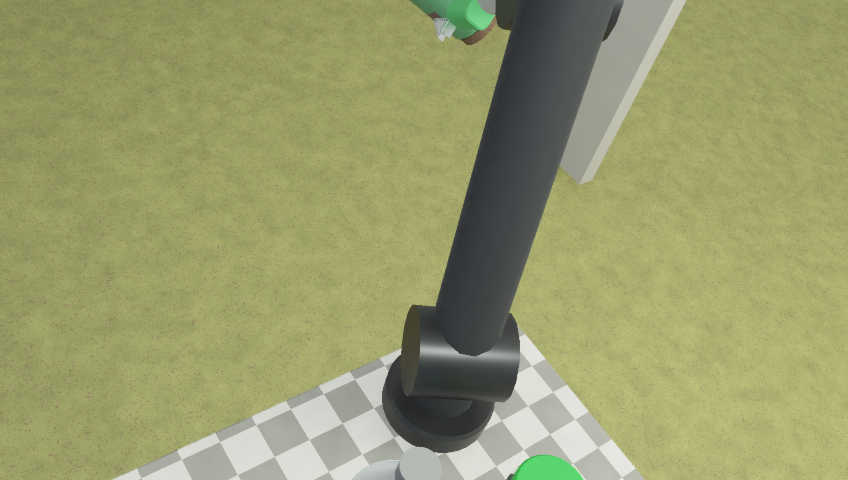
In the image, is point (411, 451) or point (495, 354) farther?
point (495, 354)

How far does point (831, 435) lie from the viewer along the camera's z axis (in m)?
2.220

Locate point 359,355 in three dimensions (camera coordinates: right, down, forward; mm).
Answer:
(-165, 296, 2046)

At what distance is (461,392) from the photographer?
2.735 feet

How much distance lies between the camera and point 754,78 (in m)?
3.439

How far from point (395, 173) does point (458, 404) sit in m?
1.703

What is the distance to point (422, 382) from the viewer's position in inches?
32.21

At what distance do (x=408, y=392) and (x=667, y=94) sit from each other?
2663mm

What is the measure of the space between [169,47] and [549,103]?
7.589 feet

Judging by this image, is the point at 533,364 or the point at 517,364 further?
the point at 533,364

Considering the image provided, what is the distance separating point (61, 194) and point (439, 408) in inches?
65.64

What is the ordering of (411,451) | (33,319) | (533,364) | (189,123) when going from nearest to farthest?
(411,451), (533,364), (33,319), (189,123)

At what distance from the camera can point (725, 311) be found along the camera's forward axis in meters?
2.451

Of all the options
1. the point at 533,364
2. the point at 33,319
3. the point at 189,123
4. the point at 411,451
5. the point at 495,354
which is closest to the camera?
the point at 411,451

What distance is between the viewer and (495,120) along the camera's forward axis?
0.690 metres

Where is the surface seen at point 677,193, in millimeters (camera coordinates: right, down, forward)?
(886, -162, 2787)

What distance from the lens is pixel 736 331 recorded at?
94.69 inches

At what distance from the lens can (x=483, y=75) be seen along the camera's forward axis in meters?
2.998

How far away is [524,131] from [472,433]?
0.378m

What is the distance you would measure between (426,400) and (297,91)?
1.979 metres

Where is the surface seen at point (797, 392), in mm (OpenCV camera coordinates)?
(1076, 439, 2297)

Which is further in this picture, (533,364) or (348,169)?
(348,169)

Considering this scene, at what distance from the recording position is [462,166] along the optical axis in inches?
103.38
